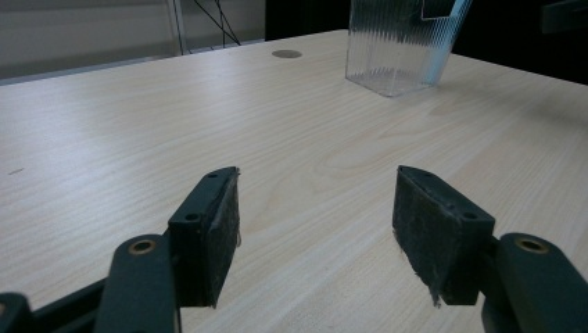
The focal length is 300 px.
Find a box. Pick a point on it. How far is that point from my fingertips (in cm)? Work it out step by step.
Where the fingertips would meet: at (321, 183), depth ≈ 11.2 cm
Box: at (402, 42), depth ≈ 30.7 cm
Ahead = object depth − fingertip depth = 30.7 − 11.2 = 19.5 cm
Right of the fingertips ≈ 10.3 cm
Down from the fingertips ≈ -13.4 cm
Distance = √(ahead² + right² + down²) = √(19.5² + 10.3² + (-13.4)²) = 25.8 cm
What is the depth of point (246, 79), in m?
0.377
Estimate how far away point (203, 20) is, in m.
1.523
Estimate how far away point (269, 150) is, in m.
0.244
